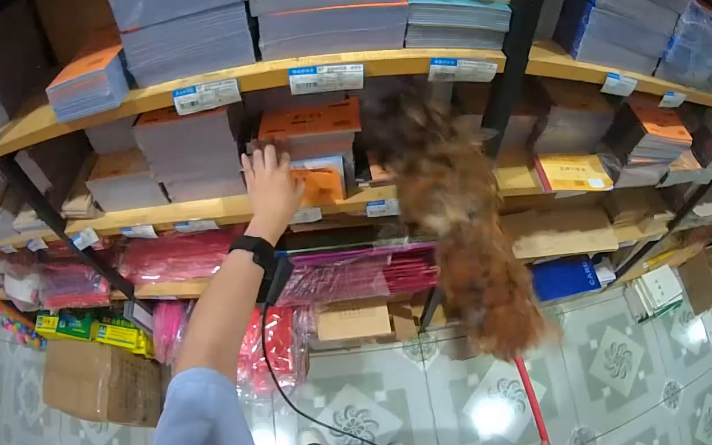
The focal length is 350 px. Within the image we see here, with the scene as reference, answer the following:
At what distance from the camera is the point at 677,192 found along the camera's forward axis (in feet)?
2.75

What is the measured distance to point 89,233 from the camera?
0.60m

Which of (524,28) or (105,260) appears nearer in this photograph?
(524,28)

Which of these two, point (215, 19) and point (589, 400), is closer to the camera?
point (215, 19)

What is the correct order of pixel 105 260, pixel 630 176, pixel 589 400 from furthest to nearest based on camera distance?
pixel 589 400, pixel 105 260, pixel 630 176

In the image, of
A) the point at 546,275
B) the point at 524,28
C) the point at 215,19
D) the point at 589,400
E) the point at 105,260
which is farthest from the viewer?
the point at 589,400

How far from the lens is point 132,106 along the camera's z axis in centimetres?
38.5

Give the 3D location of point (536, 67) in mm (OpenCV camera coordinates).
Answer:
(244, -213, 402)

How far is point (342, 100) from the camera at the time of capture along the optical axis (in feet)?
1.88

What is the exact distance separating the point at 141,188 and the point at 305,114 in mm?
354

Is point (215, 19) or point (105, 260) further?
point (105, 260)

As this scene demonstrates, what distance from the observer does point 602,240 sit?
87.4 centimetres

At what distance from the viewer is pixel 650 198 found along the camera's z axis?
84.2 centimetres

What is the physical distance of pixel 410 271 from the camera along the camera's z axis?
2.880 ft

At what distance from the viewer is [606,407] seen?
3.615 ft

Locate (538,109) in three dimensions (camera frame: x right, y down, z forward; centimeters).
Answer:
(35.4, -22.2, 59.8)

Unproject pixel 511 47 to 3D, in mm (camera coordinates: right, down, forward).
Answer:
(200, -229, 387)

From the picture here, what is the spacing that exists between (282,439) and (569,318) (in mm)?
1299

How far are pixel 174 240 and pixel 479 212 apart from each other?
72.7 centimetres

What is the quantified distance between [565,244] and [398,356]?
796 mm

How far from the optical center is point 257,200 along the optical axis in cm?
46.9

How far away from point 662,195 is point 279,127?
1181mm

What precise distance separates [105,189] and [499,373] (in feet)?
4.80
